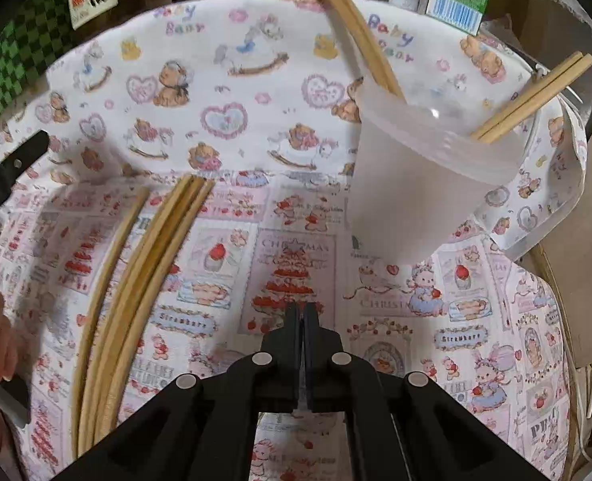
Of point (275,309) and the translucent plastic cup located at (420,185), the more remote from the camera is point (275,309).
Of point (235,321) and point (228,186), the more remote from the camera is point (228,186).
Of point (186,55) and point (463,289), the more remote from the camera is point (463,289).
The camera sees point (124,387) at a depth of 10.0 cm.
